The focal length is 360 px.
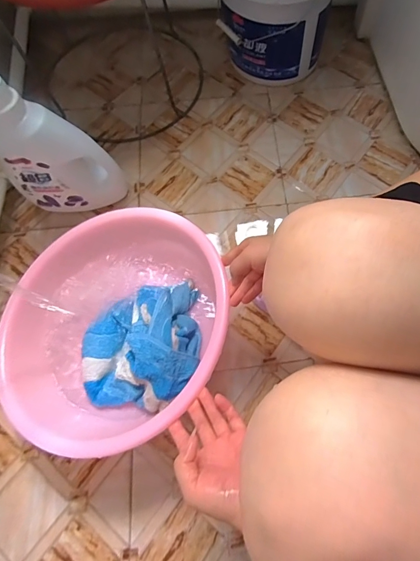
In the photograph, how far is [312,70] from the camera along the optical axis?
30.15 inches

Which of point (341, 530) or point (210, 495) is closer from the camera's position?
point (341, 530)

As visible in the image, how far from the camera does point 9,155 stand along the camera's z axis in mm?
574

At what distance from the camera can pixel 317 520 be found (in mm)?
168

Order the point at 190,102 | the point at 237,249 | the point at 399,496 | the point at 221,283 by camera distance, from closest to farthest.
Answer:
the point at 399,496 → the point at 237,249 → the point at 221,283 → the point at 190,102

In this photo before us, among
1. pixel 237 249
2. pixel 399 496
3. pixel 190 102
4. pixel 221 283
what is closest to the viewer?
pixel 399 496

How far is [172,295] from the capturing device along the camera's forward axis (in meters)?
0.614

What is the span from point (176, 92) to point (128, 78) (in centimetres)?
13.2

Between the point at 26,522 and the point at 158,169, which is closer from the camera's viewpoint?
the point at 26,522

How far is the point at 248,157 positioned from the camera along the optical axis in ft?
2.412

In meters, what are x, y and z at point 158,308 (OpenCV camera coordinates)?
(-0.071, 0.032, 0.588)

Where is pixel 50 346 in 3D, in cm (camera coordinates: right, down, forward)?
(-23.8, 8.9, 63.4)

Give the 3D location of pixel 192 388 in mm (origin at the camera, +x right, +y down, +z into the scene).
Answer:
(-14, 126, 487)

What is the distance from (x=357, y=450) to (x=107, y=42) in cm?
104.2

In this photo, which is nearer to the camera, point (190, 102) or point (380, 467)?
point (380, 467)

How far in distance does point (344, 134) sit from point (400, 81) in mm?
157

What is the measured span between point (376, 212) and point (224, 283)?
1.134 ft

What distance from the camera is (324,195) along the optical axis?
2.261 feet

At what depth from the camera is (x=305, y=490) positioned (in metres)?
0.172

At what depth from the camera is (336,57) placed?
30.46 inches

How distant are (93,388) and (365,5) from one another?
0.968 meters

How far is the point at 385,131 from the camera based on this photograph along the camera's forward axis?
2.292ft

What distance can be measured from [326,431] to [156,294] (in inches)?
19.14
